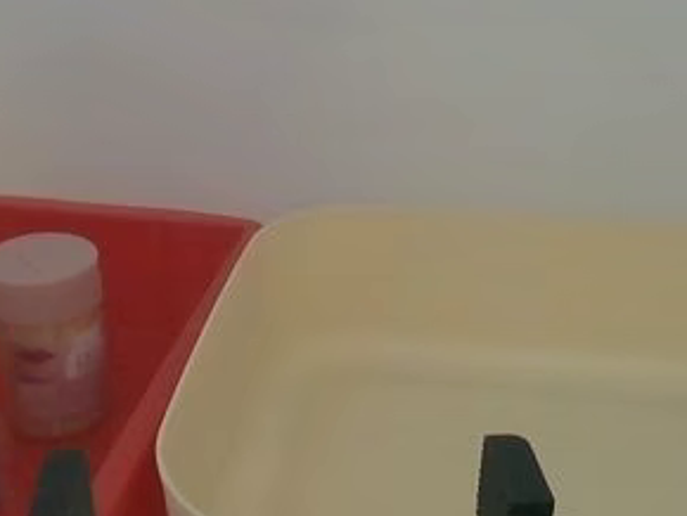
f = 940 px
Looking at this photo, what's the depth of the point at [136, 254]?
about 0.471 m

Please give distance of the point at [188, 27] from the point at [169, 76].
about 0.031 m

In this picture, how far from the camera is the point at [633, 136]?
about 0.504 m

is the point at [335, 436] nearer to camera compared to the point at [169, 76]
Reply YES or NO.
YES

